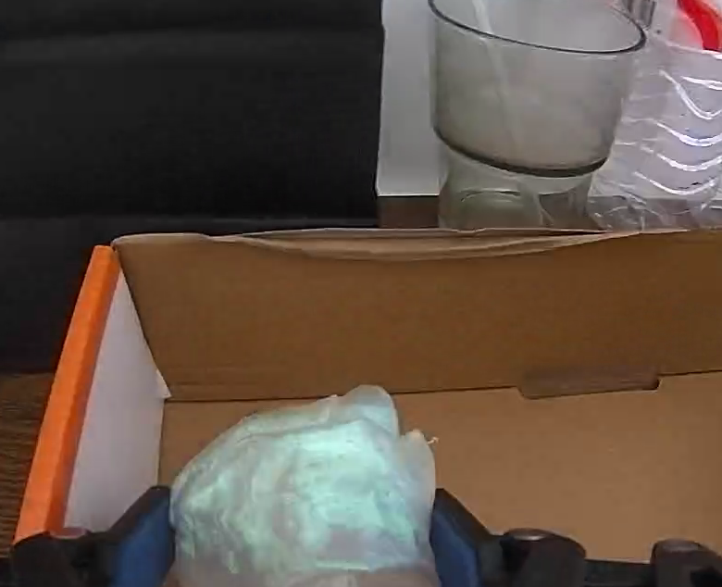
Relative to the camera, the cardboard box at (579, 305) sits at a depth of 22 centimetres.
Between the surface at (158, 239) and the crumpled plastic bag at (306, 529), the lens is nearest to the crumpled plastic bag at (306, 529).
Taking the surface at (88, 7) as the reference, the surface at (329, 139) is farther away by 3 centimetres.
